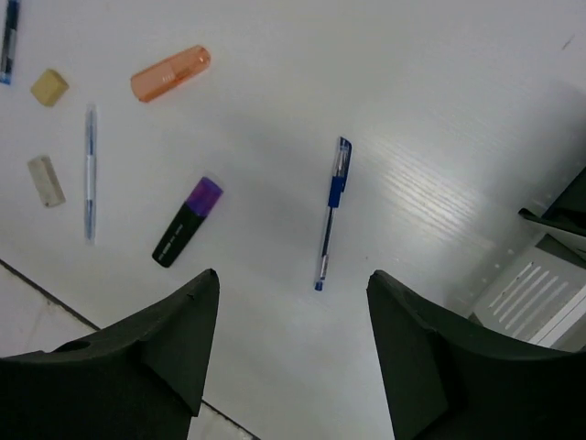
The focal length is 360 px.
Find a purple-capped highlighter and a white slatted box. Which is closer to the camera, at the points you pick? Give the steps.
Purple-capped highlighter: at (188, 235), depth ≈ 36.8 cm
White slatted box: at (540, 291), depth ≈ 23.8 cm
Depths: 23.8 < 36.8
Closer to the camera: white slatted box
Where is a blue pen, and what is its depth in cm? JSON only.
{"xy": [331, 211], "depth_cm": 34.9}
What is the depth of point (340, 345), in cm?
36.6
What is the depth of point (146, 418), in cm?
7.7
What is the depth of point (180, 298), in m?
0.109
